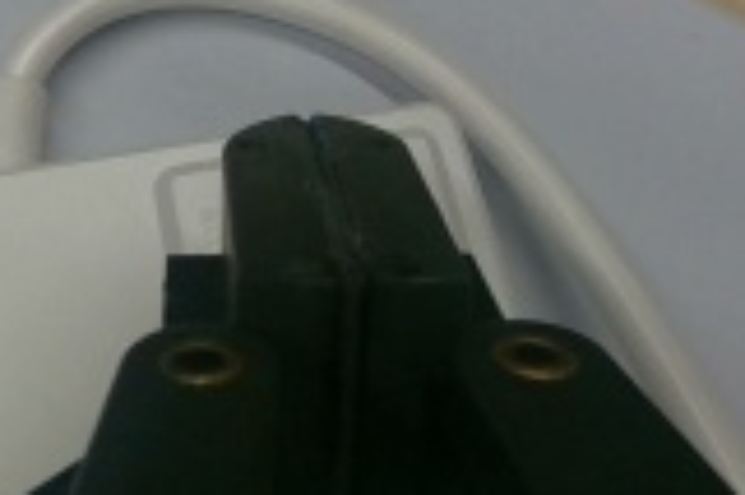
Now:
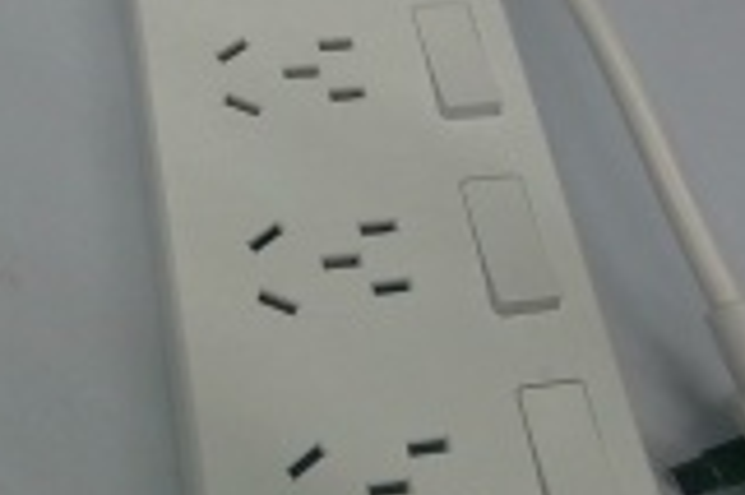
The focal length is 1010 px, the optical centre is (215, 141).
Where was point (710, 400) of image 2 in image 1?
out of view
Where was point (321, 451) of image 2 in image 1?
out of view
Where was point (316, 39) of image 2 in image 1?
out of view
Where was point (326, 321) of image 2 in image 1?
out of view
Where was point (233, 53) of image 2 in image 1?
out of view
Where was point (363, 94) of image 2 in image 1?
out of view
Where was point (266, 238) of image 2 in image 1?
out of view
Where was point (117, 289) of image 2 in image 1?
out of view
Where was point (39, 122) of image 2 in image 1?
out of view
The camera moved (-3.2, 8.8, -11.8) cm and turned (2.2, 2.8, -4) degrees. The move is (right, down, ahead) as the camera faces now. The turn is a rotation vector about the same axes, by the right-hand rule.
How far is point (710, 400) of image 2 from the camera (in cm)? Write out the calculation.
In image 1: out of view, so can't triangulate
Estimated depth: about 22.0 cm
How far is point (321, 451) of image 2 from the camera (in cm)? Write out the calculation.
In image 1: out of view, so can't triangulate
Estimated depth: about 18.3 cm
